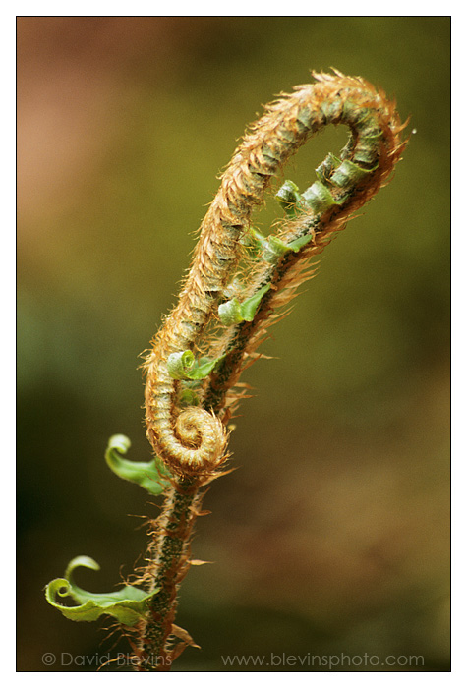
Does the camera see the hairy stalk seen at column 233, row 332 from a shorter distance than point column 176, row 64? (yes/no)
Yes
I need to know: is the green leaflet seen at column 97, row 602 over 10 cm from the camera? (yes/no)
Yes
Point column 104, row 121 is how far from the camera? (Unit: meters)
Approx. 0.258 m
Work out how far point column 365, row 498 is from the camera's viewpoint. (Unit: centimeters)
Approx. 26.5 cm
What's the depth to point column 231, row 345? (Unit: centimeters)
Approx. 16.5 cm
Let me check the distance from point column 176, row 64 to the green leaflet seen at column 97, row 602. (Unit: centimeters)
Approx. 14.7 cm
